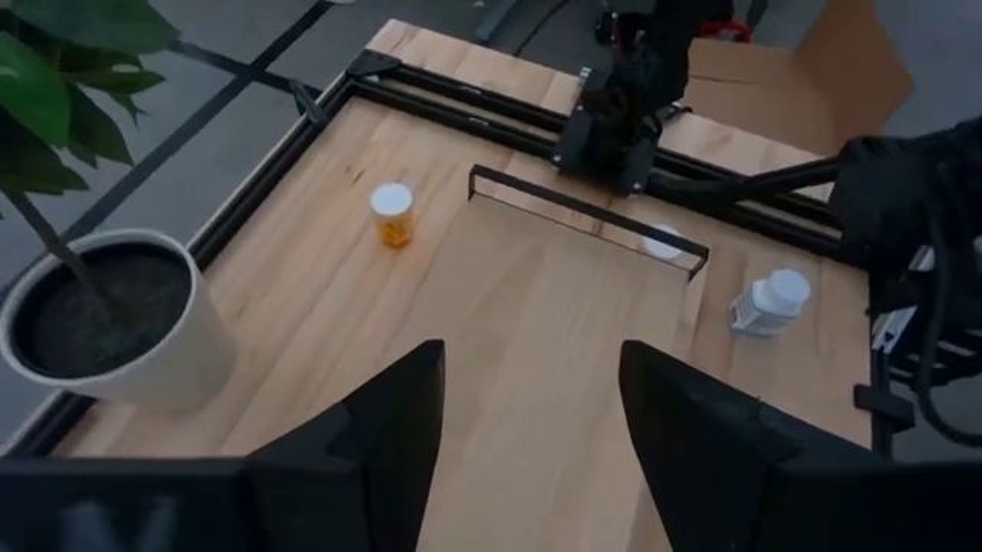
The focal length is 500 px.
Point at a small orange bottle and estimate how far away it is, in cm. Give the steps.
Pixel: (393, 193)
Opposite edges: (391, 183), (391, 246)
Apparent size = 246 − 183 = 63 px
Actual size ≈ 7.2 cm
Distance = focal length × actual size ÷ apparent size = 500 × 7.2 ÷ 63 = 57.1 cm
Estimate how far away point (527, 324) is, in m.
0.38
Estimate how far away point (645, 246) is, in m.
0.41
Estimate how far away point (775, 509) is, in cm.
5.9
